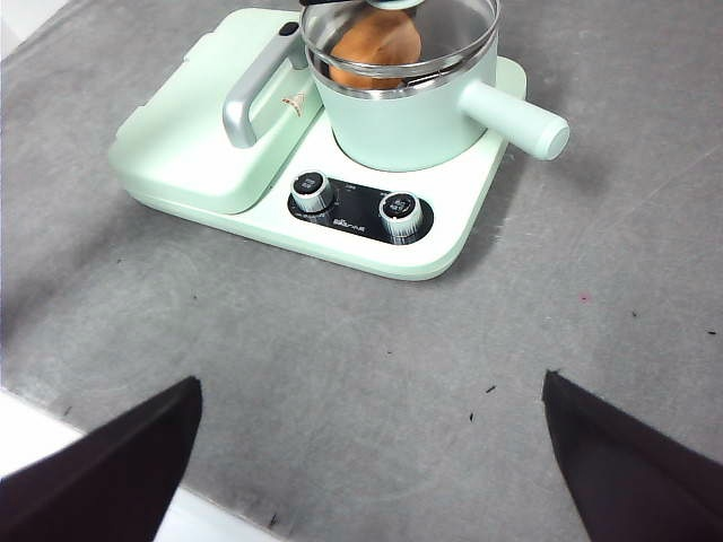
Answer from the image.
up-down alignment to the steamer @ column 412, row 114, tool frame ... 0.041 m up.
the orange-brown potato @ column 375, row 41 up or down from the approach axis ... Up.
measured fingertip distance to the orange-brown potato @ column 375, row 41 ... 0.358 m.
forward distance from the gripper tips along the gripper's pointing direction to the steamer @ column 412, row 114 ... 0.304 m.
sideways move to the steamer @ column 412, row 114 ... 0.032 m right.
